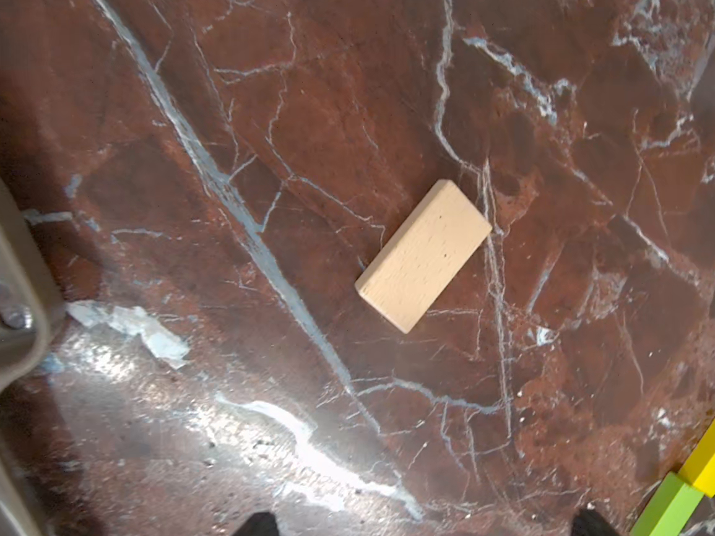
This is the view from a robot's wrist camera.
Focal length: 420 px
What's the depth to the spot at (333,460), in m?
It's roughly 0.205 m from the lens.
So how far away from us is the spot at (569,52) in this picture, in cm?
18.3 cm or so.
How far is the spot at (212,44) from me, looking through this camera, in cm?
It's roughly 16.7 cm from the lens.
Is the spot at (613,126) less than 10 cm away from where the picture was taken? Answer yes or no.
No
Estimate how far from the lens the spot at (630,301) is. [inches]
About 8.4 in from the camera.
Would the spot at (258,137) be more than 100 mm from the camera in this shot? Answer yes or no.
Yes
